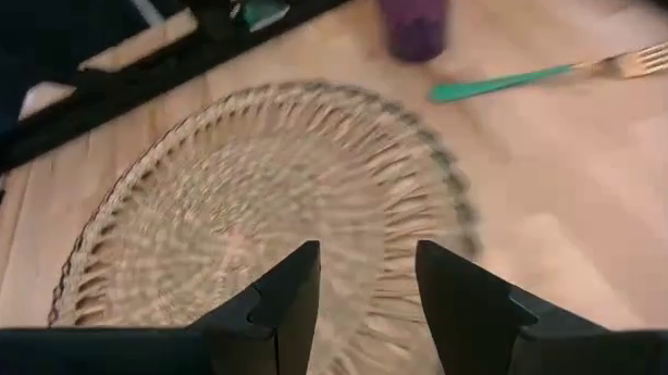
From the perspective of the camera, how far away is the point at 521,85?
30.2cm

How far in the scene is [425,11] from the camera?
306 mm

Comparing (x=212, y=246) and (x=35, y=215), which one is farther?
(x=35, y=215)

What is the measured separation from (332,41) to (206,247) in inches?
10.51

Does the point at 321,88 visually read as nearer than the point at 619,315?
No

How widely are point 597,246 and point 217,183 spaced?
0.31 meters

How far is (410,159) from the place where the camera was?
0.969 ft

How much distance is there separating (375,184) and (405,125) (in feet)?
0.21

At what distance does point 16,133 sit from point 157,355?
0.61 metres

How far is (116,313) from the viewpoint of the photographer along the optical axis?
11.14 inches

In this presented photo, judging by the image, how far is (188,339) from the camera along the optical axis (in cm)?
3.4

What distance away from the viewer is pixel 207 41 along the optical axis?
17.54 inches

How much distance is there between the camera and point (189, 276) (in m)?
0.29

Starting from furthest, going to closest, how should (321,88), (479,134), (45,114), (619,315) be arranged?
(45,114) → (321,88) → (479,134) → (619,315)

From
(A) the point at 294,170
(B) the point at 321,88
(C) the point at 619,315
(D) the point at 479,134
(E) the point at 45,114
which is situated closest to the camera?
(C) the point at 619,315

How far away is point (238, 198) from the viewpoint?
0.33m

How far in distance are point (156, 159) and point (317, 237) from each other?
8.96 inches

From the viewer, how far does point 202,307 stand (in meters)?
0.27

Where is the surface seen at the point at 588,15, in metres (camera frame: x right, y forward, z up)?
(0.230, 0.320, 0.156)

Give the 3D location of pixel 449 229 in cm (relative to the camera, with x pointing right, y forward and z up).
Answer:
(8.4, 25.4, -3.1)

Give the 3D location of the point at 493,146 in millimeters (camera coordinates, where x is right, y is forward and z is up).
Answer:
(126, 280, 33)

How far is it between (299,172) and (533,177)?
0.620 ft
